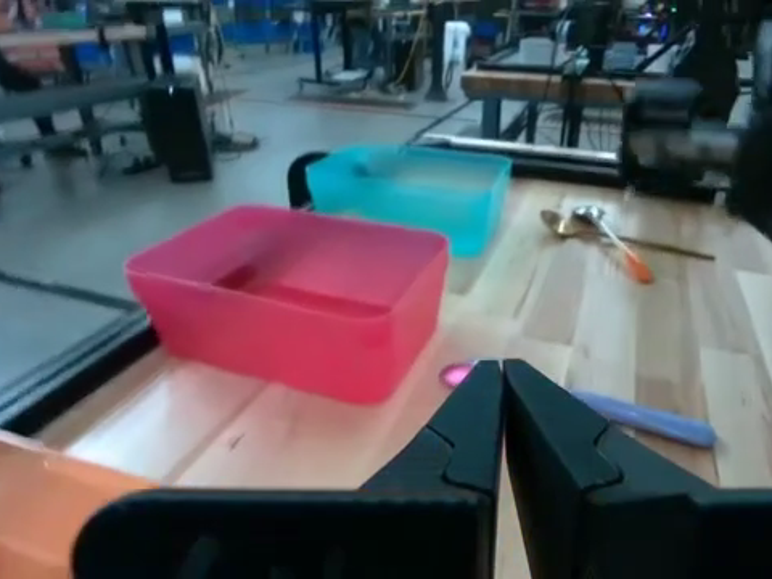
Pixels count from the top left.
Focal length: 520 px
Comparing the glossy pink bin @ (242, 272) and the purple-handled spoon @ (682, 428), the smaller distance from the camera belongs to the purple-handled spoon.
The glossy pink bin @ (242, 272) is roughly 19 centimetres across.
